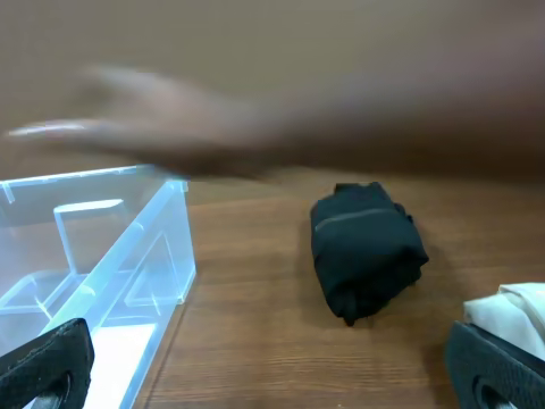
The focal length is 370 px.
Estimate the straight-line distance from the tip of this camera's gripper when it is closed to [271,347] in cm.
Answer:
25.8

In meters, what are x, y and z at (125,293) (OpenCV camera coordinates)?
(-0.116, 0.070, 0.292)

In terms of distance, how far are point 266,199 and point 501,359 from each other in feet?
1.834

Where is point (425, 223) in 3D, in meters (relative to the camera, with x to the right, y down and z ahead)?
(0.204, 0.025, 0.489)

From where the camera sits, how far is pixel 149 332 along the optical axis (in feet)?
1.214

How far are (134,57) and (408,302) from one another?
0.494 meters

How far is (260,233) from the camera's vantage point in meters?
0.529

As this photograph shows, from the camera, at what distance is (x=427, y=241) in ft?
1.474

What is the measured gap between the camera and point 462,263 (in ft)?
1.324

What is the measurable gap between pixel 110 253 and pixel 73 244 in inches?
10.06

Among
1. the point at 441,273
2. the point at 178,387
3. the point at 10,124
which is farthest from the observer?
the point at 10,124

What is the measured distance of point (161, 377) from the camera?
1.047ft

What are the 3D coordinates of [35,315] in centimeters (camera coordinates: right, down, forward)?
(-27.3, 12.8, 42.7)

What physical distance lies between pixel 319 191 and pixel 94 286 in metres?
0.447

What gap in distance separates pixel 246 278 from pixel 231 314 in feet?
0.196

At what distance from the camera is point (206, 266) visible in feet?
1.546

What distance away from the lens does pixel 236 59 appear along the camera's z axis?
53.7 cm

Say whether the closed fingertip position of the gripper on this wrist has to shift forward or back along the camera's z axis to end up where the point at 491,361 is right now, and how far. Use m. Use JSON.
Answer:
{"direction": "back", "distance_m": 0.018}

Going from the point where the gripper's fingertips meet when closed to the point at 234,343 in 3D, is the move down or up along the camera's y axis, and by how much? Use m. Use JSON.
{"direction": "down", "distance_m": 0.096}

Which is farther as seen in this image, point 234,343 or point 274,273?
point 274,273

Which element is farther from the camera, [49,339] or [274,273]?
[274,273]

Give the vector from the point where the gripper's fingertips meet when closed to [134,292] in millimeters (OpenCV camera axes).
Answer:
(-117, 39, 216)

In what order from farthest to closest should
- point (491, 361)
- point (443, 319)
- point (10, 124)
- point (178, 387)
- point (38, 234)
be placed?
point (10, 124)
point (38, 234)
point (443, 319)
point (178, 387)
point (491, 361)

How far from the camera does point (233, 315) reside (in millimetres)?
380

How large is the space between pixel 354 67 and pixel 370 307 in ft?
1.169

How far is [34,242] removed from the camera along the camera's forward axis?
1.579 ft

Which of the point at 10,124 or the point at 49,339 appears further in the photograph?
the point at 10,124
